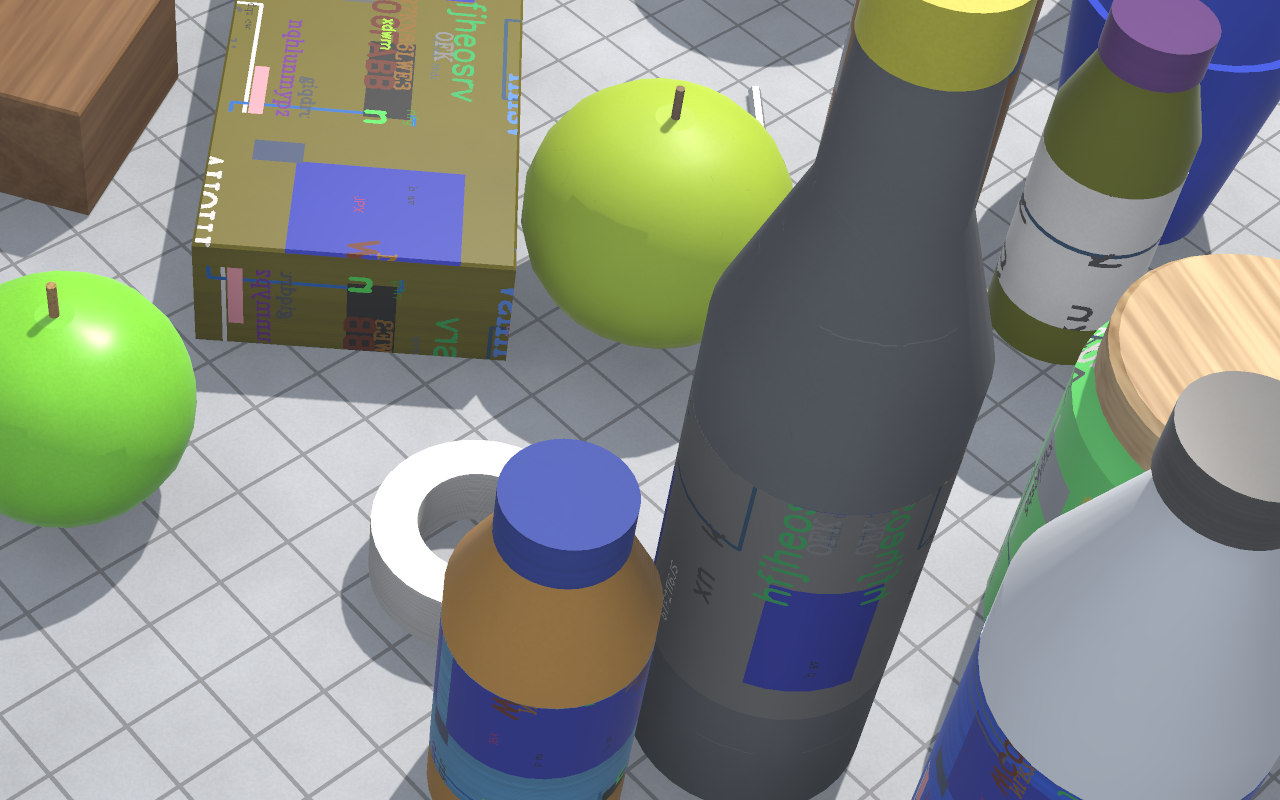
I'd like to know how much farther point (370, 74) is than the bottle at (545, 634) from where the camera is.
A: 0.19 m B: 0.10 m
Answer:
A
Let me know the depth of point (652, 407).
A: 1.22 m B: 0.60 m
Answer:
B
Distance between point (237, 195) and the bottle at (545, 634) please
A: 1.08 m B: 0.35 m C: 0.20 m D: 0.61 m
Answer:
C
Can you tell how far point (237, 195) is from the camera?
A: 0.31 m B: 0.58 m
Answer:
B
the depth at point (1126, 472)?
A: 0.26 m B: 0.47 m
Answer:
B
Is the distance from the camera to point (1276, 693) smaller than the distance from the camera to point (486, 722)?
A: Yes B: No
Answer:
A
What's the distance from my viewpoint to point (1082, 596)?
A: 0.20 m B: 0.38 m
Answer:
B
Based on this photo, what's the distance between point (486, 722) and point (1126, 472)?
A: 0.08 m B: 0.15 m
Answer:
B
